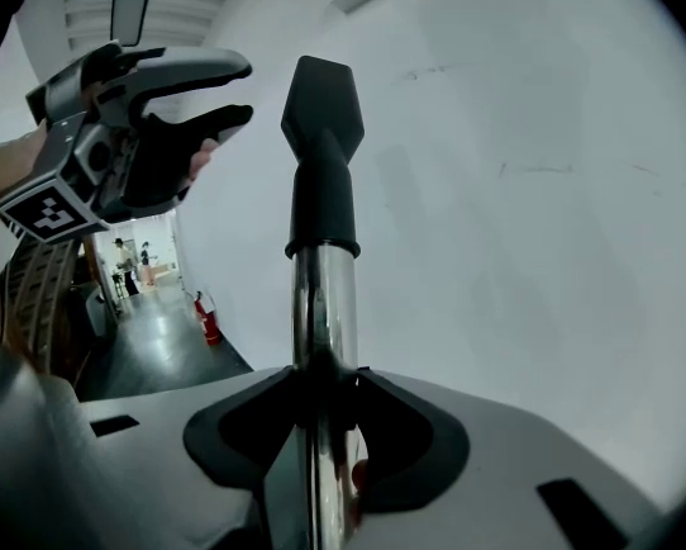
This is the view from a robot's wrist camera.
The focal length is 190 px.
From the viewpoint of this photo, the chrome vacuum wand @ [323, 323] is 95 millimeters away.
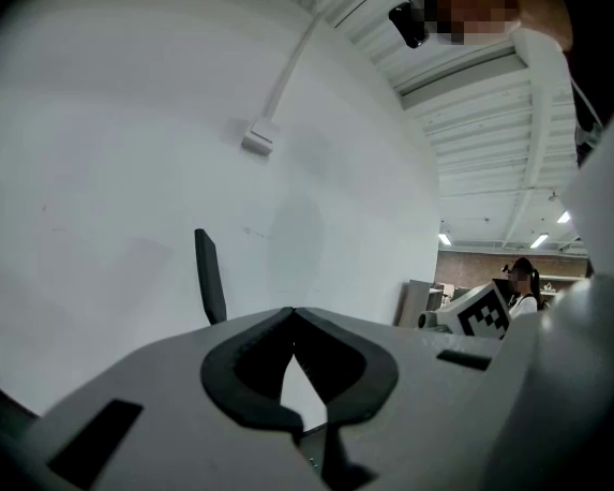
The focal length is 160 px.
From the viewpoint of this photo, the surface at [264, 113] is 399 millimeters away.
